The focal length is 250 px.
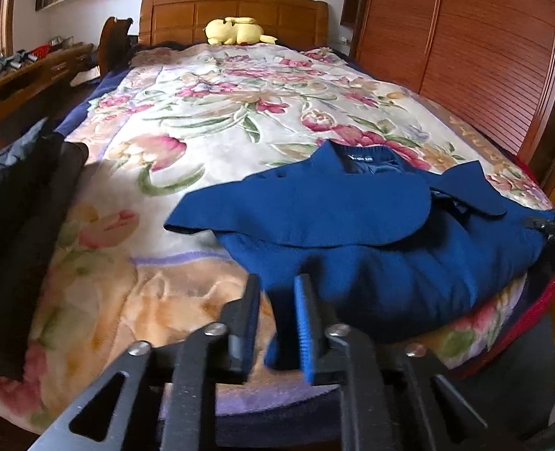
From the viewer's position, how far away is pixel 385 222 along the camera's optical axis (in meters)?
0.17

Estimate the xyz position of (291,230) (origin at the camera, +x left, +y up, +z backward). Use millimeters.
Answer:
(-10, -4, -176)

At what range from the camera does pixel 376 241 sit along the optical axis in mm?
160

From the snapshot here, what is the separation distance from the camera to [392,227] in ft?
0.54

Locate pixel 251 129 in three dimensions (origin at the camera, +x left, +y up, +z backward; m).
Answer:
(0.051, 0.187, -0.463)

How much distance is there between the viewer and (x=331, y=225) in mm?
173

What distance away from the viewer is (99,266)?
0.661 feet

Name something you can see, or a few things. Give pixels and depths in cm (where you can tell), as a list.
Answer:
- yellow plush toy (234, 30): 117.2 cm
- floral blanket (212, 109): 52.8 cm
- wooden wardrobe (468, 36)
- large blue jacket (366, 232): 16.5 cm

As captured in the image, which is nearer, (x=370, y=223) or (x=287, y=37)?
(x=370, y=223)

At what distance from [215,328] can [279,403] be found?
0.10 meters

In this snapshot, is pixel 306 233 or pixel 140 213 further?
pixel 140 213

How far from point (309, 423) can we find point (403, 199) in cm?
18.0

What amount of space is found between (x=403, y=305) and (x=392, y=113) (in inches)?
29.41

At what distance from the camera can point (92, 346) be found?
0.440 ft

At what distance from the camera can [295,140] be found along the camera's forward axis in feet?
1.46

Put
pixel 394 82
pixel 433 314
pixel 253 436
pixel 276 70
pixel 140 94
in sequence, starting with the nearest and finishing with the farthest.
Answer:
pixel 253 436
pixel 433 314
pixel 140 94
pixel 276 70
pixel 394 82

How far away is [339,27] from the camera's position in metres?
1.49

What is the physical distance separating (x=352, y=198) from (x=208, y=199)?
12.0 centimetres
